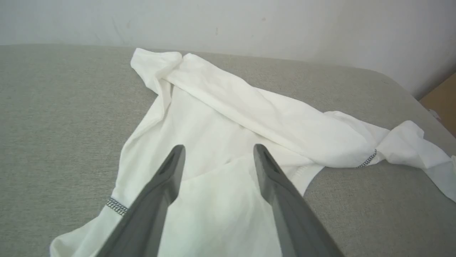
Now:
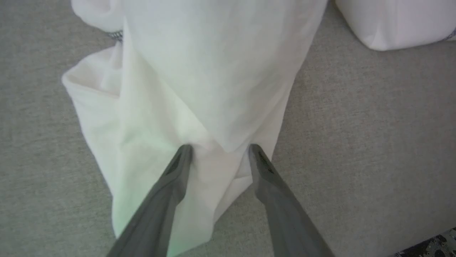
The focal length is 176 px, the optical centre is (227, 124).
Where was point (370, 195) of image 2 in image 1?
out of view
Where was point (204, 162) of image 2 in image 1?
out of view
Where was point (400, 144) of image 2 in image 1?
out of view
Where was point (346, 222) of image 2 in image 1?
out of view
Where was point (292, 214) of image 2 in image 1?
on the gripper
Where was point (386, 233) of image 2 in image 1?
out of view
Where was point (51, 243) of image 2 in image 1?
out of view
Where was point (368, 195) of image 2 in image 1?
out of view
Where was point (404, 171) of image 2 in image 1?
out of view
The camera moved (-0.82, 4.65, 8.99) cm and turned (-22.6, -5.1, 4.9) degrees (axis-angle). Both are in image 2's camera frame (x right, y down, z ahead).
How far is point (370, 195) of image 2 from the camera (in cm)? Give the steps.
Match in image 1: out of view, so can't triangulate
Depth by eye ≈ 11.1 cm
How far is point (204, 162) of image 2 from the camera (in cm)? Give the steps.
Match in image 1: out of view, so can't triangulate
Depth by eye ≈ 10.4 cm
